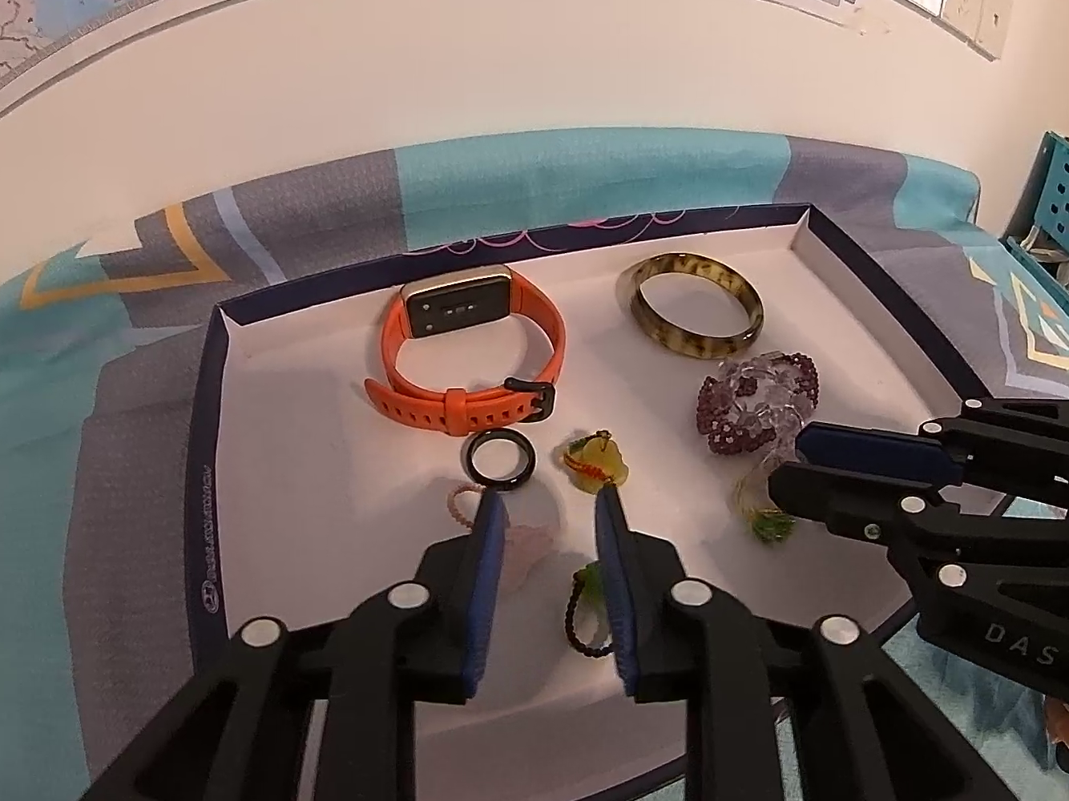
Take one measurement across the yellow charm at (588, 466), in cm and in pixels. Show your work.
Actual size ≈ 1.6 cm
Edges: (571, 475), (619, 452)
Size in the image = √((619 − 571)² + (475 − 452)²) = 53 px
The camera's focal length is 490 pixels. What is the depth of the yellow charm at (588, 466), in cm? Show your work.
Depth = focal length × actual size / size in the image = 490 × 1.6 / 53 = 14.8 cm
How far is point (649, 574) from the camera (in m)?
0.086
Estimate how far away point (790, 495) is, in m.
0.135
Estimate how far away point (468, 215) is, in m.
0.240
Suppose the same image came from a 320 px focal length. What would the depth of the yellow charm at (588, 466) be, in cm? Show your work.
Depth = focal length × actual size / size in the image = 320 × 1.6 / 53 = 9.7 cm
